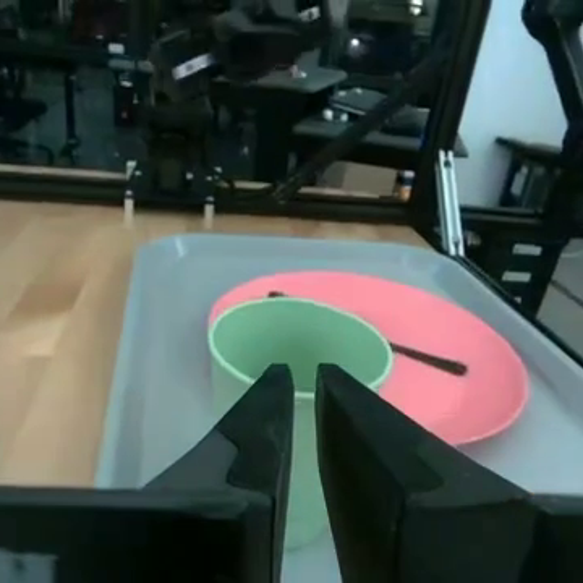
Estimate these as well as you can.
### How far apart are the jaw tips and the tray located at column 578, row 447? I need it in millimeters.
approximately 349 mm

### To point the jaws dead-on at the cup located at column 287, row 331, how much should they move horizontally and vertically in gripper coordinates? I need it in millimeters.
6 mm to the right, 51 mm down

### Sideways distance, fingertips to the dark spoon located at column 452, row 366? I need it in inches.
6 in to the right

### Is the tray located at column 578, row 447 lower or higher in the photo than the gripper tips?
lower

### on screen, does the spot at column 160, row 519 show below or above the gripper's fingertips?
below

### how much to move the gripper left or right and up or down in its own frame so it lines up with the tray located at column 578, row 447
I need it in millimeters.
218 mm to the right, 170 mm down

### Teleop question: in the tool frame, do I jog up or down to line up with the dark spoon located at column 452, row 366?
down

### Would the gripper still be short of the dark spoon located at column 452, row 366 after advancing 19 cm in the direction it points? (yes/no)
yes

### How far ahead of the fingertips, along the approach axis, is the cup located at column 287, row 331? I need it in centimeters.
approximately 15 cm

